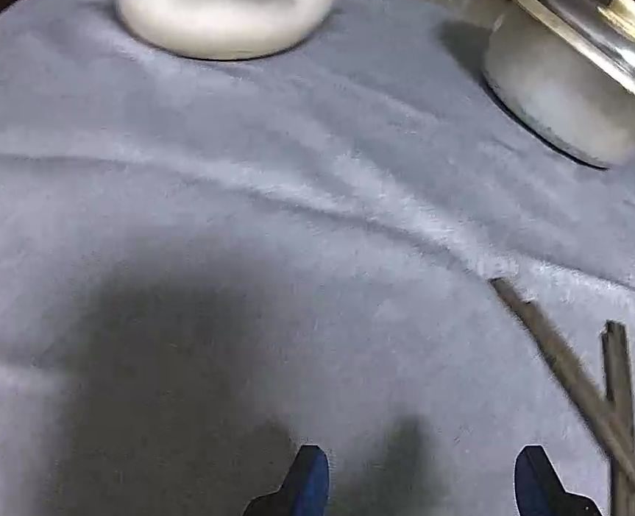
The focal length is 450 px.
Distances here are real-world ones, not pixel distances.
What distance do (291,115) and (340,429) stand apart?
17.6cm

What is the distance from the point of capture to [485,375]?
0.601ft

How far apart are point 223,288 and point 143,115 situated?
11.7 centimetres

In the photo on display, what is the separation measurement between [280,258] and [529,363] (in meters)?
0.12

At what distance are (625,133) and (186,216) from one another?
1.076ft

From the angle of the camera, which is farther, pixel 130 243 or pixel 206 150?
pixel 206 150

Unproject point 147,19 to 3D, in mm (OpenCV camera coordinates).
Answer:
(-113, -151, 242)

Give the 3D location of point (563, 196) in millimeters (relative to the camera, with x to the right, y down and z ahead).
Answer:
(175, -51, 294)

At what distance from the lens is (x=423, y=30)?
40.1 cm

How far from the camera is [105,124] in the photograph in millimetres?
214

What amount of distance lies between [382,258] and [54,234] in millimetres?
149

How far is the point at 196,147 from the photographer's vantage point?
219mm

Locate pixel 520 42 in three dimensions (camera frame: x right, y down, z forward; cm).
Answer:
(14.8, -18.0, 30.7)

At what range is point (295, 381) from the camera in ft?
0.53

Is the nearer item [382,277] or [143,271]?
[143,271]

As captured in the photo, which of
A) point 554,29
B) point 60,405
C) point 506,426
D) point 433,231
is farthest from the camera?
point 554,29

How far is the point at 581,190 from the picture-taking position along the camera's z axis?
0.31 m

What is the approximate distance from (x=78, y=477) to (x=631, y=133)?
0.41m

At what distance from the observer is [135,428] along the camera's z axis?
13.6 centimetres

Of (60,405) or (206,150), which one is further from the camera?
(206,150)

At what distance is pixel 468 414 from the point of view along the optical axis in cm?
16.9

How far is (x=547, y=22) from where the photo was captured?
265mm

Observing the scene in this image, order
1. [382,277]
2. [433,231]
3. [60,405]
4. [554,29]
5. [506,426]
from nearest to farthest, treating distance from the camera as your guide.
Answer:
[60,405] → [506,426] → [382,277] → [433,231] → [554,29]
